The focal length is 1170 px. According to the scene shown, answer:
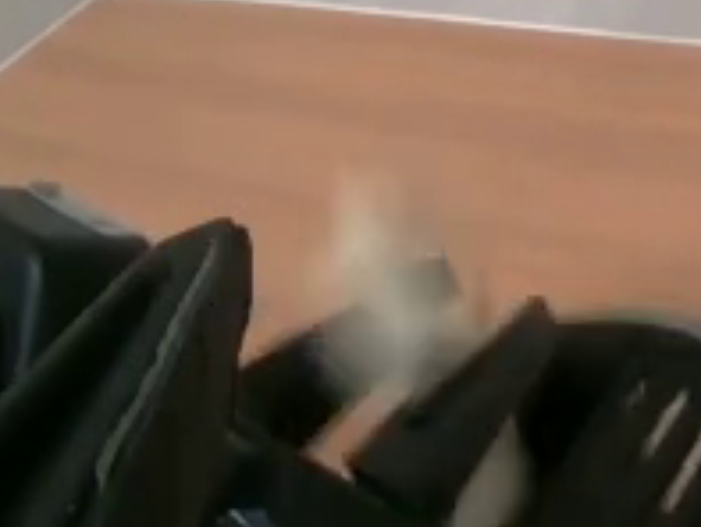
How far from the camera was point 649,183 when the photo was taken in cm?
76.2

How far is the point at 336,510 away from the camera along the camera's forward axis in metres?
0.264

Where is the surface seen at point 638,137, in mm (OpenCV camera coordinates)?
(202, -89, 792)

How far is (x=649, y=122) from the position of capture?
0.795m

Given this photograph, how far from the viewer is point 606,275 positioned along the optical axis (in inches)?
28.16

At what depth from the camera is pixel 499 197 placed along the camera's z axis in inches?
32.16

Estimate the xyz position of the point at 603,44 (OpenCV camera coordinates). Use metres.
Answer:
(0.192, -0.166, 0.861)

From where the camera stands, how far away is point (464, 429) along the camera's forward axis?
0.298m

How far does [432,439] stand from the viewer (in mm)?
292

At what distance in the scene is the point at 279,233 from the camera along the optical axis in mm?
877

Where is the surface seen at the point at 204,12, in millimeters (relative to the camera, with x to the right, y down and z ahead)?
(-132, -242, 1176)

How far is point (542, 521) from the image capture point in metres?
0.327
